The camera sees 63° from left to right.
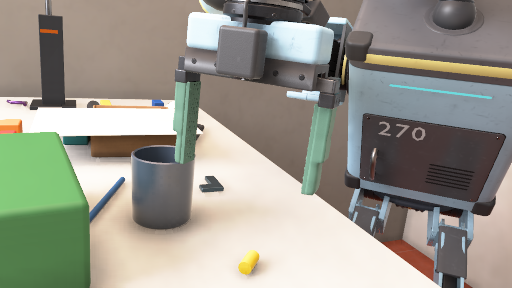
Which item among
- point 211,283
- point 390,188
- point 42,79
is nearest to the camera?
point 211,283

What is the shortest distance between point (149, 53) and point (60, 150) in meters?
1.030

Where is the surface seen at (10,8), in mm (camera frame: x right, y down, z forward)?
(-765, -422, 1299)

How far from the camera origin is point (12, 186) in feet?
1.350

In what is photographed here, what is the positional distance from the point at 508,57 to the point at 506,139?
0.616ft

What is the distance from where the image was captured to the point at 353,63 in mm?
783

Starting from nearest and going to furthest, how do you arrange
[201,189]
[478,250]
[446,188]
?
1. [201,189]
2. [446,188]
3. [478,250]

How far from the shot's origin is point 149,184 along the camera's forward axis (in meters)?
0.538

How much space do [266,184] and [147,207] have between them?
0.885 feet

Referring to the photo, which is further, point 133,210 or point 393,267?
point 133,210

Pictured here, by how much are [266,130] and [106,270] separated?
1341 mm

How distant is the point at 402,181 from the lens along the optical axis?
0.983 meters

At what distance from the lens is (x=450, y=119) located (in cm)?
79.3

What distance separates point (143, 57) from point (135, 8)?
16.8 centimetres

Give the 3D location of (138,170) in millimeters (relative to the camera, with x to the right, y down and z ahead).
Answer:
(-152, 34, 541)

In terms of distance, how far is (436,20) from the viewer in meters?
0.736

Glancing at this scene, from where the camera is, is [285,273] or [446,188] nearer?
[285,273]

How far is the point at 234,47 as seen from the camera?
302 mm

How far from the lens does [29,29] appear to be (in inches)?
52.53

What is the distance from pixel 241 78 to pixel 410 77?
534 mm

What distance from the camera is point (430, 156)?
2.905 feet

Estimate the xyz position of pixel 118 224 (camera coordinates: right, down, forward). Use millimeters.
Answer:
(-186, 109, 565)

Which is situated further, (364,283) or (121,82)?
(121,82)
